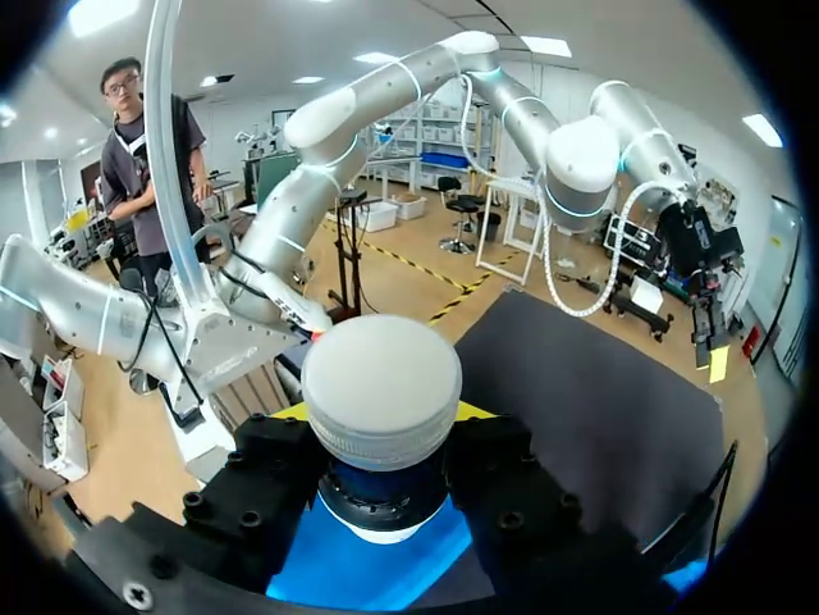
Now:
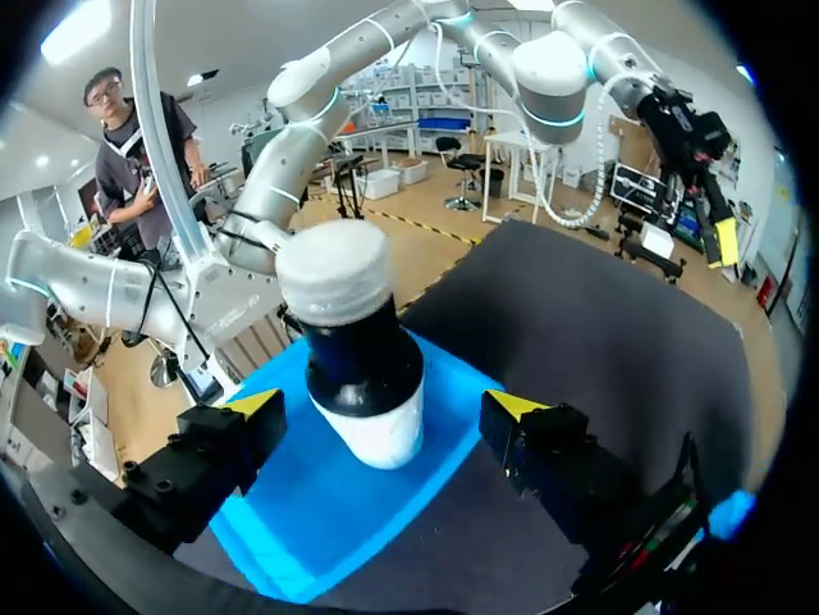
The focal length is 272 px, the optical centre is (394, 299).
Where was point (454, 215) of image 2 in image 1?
[448, 257]
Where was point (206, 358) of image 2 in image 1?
[200, 402]
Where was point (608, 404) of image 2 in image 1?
[586, 483]
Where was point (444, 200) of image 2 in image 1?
[439, 240]
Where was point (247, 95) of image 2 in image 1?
[258, 105]
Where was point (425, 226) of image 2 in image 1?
[418, 266]
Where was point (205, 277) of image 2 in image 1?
[204, 325]
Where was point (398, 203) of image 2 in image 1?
[394, 238]
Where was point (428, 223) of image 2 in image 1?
[421, 263]
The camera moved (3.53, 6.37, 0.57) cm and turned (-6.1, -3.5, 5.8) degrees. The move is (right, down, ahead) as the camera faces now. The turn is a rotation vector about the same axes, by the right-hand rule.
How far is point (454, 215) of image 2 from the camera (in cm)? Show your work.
In image 1: (448, 257)
Lens distortion: small
With the camera's turn undone = (448, 257) rotated by (6.1, 3.5, -5.8) degrees = (461, 220)
Parallax in x = 461 − 454 = 7 px, too small to triangulate
Estimated depth ≈ 221.7 cm
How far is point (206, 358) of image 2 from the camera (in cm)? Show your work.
In image 1: (200, 402)
Lens distortion: too large to triangulate
Estimated depth ≈ 37.6 cm
